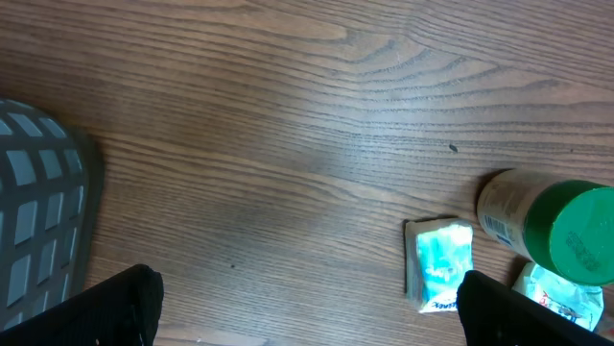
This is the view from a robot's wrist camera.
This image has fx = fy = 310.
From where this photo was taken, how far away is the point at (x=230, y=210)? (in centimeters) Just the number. 27.1
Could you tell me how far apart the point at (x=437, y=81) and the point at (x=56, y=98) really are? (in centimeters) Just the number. 31.7
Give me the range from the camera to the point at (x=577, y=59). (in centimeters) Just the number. 26.0
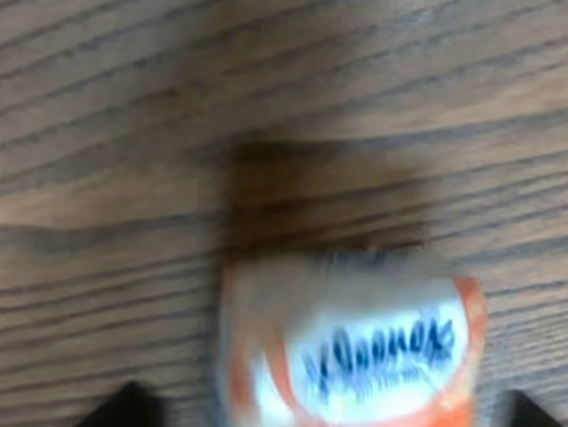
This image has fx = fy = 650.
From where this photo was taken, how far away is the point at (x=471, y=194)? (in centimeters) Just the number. 14.5
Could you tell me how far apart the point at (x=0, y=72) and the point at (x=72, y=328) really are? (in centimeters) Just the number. 6.0
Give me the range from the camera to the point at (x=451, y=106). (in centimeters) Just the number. 13.9
